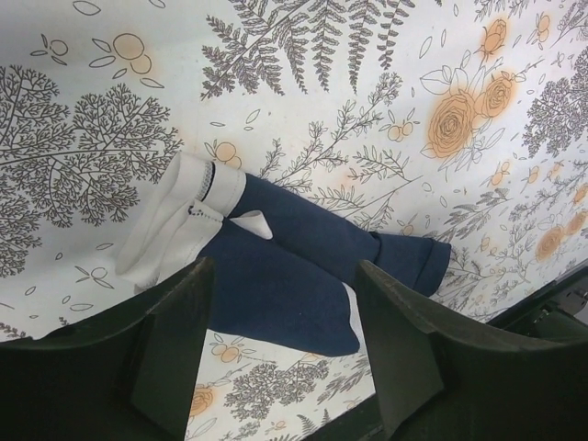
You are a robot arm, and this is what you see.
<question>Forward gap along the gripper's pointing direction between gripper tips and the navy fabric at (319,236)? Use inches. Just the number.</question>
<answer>1.9</answer>
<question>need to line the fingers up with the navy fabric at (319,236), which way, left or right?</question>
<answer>right</answer>
